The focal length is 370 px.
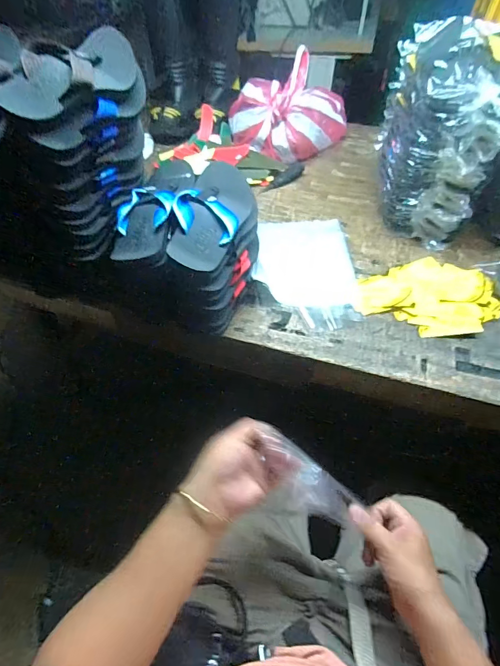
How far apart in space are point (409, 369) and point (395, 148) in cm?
44.4

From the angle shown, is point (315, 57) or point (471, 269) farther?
point (315, 57)

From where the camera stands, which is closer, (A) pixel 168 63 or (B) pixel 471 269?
(B) pixel 471 269

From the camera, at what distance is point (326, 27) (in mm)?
1795

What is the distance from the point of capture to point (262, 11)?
181.5 cm

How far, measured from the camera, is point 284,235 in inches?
30.11

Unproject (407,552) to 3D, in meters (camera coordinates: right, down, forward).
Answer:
(0.180, 0.253, 0.419)

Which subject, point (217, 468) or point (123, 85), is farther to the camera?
point (123, 85)

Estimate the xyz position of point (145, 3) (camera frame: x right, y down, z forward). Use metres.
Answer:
(-0.256, -0.798, 0.931)

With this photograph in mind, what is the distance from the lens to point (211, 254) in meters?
0.507

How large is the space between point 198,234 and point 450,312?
41.7 cm

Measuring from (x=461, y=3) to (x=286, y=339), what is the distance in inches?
79.23

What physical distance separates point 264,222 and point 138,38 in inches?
24.45

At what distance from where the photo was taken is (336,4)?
69.47 inches

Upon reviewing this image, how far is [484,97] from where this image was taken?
1.916 ft

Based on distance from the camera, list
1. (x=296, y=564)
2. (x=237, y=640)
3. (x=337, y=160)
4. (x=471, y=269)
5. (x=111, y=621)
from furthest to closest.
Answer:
(x=337, y=160)
(x=471, y=269)
(x=296, y=564)
(x=237, y=640)
(x=111, y=621)

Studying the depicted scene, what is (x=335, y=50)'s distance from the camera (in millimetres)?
1800

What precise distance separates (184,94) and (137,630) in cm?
118.9

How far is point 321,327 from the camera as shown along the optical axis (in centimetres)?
59.4

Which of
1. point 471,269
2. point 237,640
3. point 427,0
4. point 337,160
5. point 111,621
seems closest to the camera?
point 111,621

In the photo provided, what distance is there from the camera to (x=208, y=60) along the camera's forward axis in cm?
104.3

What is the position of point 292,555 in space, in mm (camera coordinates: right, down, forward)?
(60, 316, 512)

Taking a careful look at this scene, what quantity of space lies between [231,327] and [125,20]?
86.8 cm
